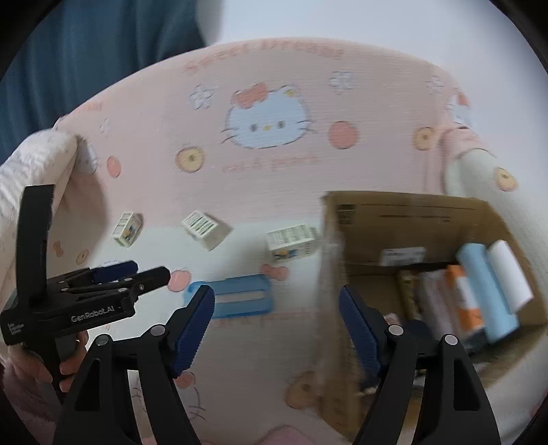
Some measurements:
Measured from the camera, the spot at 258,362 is 28.1 cm away.
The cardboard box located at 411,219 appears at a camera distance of 27.4 cm.
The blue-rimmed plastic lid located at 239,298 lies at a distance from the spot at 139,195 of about 40.9 cm.
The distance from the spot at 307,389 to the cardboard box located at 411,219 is 30.0 cm.
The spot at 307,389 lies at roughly 24.4 cm from the camera.
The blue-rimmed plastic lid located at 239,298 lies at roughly 36.4 cm from the camera.
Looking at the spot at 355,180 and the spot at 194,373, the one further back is the spot at 355,180.
